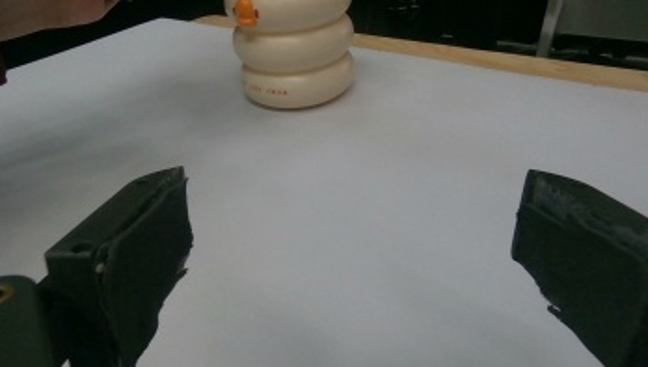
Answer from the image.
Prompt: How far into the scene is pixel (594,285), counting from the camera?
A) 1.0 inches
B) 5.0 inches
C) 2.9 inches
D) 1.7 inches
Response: C

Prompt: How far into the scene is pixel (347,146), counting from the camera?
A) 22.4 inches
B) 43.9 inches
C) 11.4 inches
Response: C

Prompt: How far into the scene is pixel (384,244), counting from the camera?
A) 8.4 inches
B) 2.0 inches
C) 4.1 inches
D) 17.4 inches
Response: A

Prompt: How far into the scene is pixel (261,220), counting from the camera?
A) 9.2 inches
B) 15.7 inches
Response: A

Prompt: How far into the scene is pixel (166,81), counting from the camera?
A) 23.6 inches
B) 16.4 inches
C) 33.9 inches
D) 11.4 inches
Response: B

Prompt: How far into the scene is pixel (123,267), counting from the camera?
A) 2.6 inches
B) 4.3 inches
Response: A

